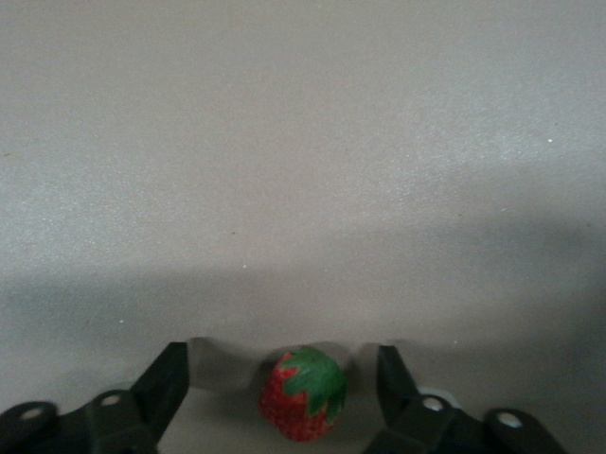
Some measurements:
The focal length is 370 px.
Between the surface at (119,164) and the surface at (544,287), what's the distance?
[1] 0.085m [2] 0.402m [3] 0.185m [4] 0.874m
3
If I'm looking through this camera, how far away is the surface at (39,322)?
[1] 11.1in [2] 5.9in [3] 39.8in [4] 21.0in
2
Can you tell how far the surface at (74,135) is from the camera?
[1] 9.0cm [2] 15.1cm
2
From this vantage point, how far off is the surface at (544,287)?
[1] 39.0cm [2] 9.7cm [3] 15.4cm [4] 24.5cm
3
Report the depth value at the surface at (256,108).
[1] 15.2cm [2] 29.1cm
1
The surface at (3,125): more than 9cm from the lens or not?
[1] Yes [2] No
1
